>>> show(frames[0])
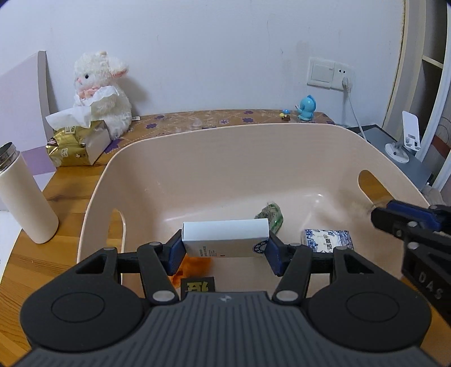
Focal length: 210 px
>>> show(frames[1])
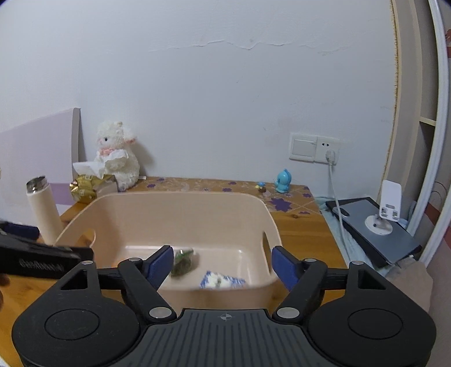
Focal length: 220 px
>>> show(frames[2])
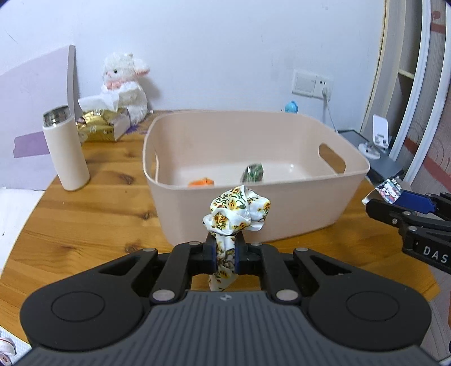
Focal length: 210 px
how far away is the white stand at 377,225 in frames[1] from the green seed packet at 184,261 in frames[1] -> 561 millimetres
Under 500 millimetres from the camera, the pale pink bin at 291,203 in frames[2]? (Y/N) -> Y
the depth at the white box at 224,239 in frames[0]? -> 127 millimetres
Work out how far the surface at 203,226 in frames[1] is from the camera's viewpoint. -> 383 millimetres
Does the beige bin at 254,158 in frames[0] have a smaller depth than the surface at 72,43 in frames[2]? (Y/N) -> Y
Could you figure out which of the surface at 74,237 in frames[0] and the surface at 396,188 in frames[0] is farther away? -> The surface at 74,237 in frames[0]
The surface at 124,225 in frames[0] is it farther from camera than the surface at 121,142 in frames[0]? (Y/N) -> N
